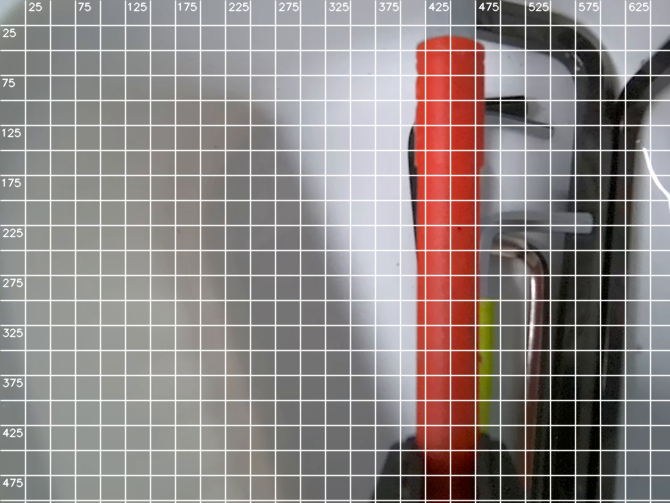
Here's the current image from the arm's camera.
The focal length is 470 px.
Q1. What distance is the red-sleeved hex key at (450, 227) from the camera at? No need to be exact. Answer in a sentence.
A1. The z-distance from the camera to the red-sleeved hex key at (450, 227) is 3 in.

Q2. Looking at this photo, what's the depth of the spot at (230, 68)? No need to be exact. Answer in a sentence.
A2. The picture puts the spot at (230, 68) at a depth of 5 in.

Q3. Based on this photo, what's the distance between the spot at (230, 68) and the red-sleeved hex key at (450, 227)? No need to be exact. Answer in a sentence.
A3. The estimated distance from the red-sleeved hex key at (450, 227) to the spot at (230, 68) is 3 in.

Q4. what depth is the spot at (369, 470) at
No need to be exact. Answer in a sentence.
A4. The picture puts the spot at (369, 470) at a depth of 5 in.

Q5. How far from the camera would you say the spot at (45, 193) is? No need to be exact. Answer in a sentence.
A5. The spot at (45, 193) is at a depth of 4 in.

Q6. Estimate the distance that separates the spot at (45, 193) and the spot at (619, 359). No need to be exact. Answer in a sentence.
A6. A string stretched from the spot at (45, 193) to the spot at (619, 359) would measure 5 in.

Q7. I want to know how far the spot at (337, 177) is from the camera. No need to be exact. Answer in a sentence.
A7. Relative to the camera, the spot at (337, 177) sits at a depth of 5 in.

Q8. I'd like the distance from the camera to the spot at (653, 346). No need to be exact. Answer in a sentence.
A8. The spot at (653, 346) appears at a camera distance of 5 in.

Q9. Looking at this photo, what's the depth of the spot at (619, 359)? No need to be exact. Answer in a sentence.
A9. Measured from the camera, the spot at (619, 359) is 5 in away.

